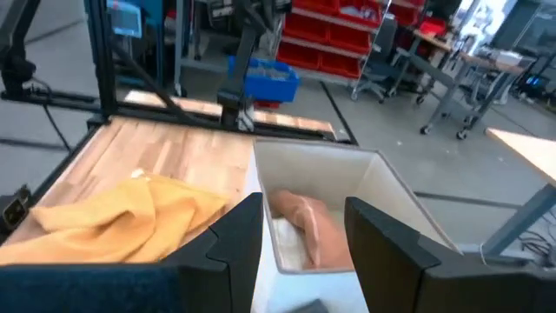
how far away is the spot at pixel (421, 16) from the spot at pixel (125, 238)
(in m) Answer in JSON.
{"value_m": 4.300}
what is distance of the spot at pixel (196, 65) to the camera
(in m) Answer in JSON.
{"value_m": 2.653}
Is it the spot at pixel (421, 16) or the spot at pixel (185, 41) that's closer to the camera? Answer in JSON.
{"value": "spot at pixel (185, 41)"}
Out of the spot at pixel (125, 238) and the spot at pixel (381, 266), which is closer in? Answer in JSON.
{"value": "spot at pixel (381, 266)"}
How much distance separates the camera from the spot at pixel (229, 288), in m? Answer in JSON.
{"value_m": 0.060}
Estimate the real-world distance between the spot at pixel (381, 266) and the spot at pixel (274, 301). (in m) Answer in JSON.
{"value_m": 0.358}
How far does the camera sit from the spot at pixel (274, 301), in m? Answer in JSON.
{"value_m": 0.389}
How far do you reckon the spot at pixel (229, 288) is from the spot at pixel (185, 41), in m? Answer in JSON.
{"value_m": 2.947}
